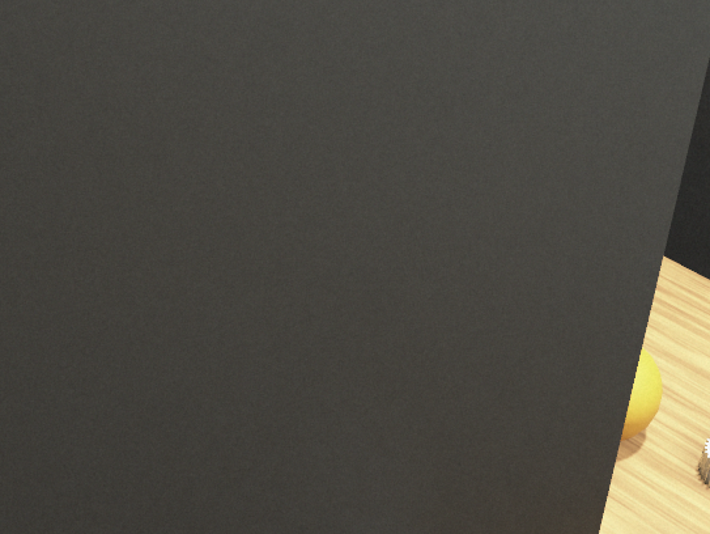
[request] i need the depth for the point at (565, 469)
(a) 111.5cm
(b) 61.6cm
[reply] (b)
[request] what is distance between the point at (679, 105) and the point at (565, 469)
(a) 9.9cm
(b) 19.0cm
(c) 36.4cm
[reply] (b)
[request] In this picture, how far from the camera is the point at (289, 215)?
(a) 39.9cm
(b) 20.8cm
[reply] (a)
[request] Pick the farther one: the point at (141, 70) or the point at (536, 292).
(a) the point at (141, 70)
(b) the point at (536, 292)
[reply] (b)
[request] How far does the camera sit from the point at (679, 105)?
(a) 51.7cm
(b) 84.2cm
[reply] (a)
